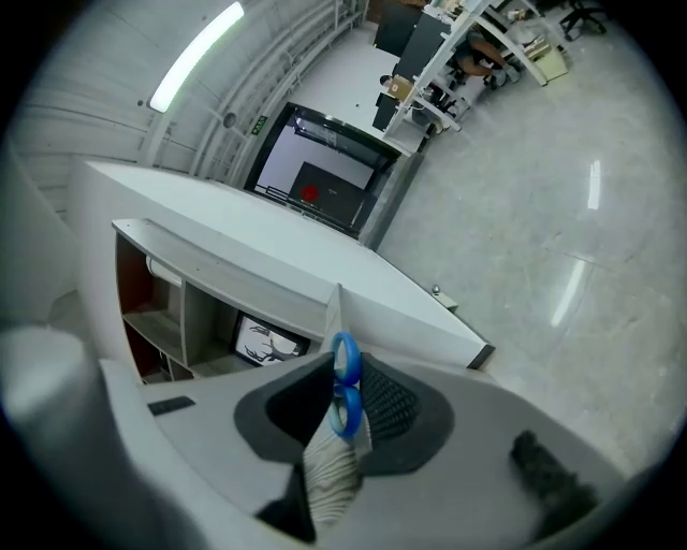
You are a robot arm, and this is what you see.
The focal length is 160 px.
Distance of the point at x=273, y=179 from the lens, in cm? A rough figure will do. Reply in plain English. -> The point at x=273, y=179 lies at roughly 300 cm from the camera.
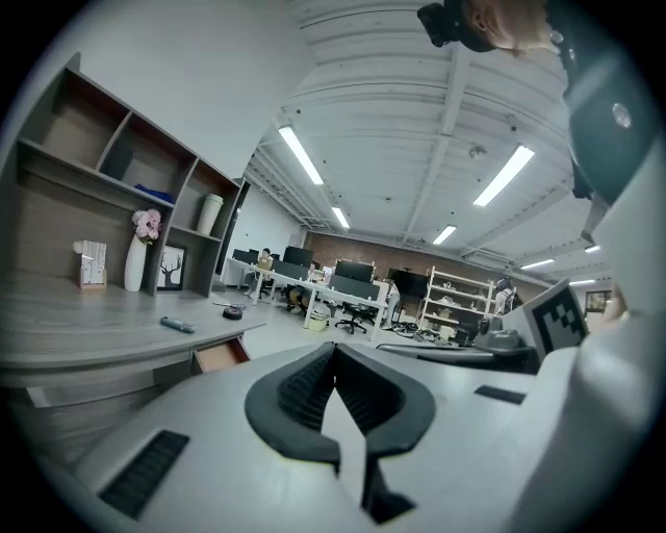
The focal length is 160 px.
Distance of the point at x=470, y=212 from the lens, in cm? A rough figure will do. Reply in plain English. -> The point at x=470, y=212 lies at roughly 254 cm from the camera.
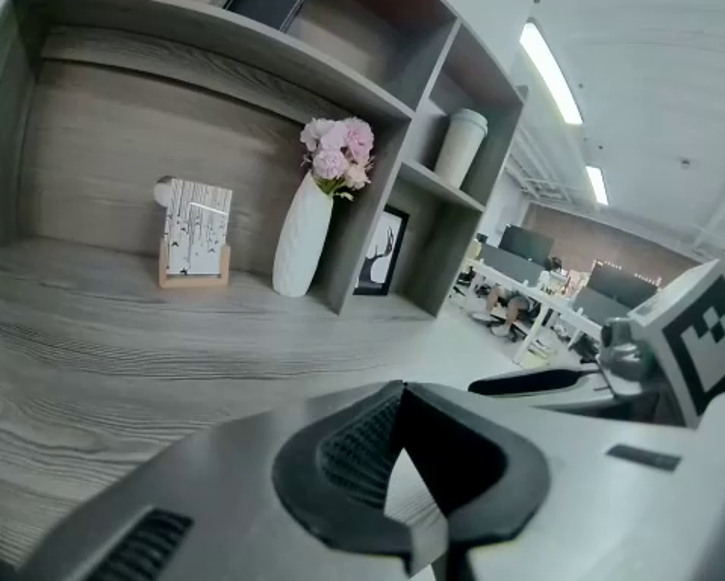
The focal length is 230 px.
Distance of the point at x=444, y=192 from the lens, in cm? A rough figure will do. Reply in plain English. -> The point at x=444, y=192 lies at roughly 41 cm from the camera.
